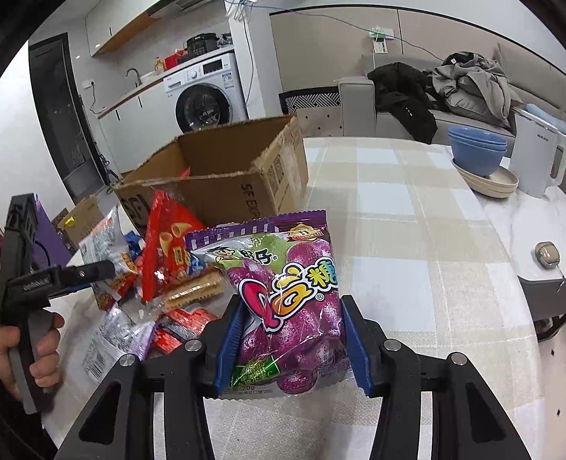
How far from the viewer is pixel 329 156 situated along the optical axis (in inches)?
16.29

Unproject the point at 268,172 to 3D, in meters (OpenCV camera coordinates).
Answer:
(-0.012, -0.044, 0.177)

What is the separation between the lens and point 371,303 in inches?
6.86

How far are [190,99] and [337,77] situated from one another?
4.774ft

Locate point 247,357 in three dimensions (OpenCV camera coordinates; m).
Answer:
(-0.015, 0.053, 0.087)

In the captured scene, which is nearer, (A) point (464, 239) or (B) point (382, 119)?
(A) point (464, 239)

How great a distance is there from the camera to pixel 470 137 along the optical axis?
364 mm

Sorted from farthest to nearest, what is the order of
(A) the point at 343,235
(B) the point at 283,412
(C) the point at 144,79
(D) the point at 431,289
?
(C) the point at 144,79 → (A) the point at 343,235 → (D) the point at 431,289 → (B) the point at 283,412

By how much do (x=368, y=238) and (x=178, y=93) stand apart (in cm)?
187.4

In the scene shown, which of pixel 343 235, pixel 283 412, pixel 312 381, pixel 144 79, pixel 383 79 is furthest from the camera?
pixel 144 79

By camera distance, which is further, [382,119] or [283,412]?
[382,119]

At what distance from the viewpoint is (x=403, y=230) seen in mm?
233

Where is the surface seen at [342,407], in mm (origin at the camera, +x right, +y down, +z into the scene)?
(38, 115, 115)

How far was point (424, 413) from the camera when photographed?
96 mm

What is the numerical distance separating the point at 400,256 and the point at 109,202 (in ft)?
8.35

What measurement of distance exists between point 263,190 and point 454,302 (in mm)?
187

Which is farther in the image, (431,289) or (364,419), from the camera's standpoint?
(431,289)

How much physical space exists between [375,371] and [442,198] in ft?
0.97

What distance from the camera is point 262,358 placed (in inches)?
3.38

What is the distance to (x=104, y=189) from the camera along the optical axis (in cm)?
216.7

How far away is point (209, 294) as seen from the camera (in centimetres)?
19.3

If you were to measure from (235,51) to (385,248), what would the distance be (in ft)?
5.51

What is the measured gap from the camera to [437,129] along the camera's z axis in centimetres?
101.1
